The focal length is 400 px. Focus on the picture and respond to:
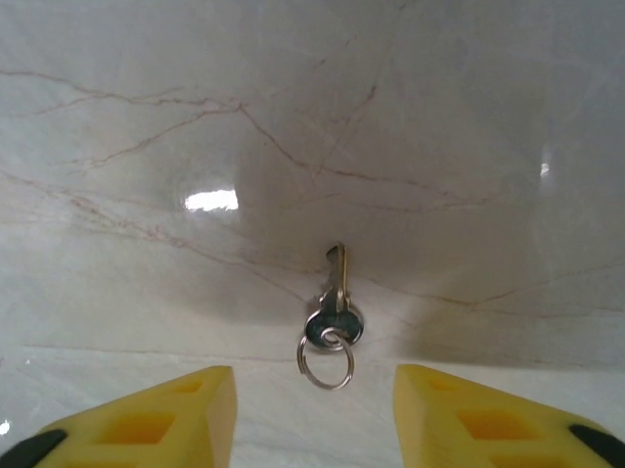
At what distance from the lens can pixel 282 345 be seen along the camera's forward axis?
105 mm

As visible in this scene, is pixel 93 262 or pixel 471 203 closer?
pixel 471 203

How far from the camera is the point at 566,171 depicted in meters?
0.066

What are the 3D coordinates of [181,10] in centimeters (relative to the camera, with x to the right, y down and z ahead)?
(-2.1, -3.6, 6.4)

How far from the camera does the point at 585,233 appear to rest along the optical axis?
7.1cm

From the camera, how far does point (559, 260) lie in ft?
0.247

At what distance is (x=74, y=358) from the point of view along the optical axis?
13.1 cm

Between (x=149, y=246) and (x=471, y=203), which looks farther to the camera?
(x=149, y=246)

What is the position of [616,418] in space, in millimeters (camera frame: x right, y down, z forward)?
(72, 44, 95)

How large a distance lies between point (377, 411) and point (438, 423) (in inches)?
2.00

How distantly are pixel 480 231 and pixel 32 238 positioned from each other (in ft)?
0.353

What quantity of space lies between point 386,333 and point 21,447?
7.1cm

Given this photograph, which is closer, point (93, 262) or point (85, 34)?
point (85, 34)

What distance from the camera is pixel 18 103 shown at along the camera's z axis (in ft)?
0.264

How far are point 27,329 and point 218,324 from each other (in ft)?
0.232

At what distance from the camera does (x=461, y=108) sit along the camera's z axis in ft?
0.210

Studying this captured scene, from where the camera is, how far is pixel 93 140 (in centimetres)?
8.2
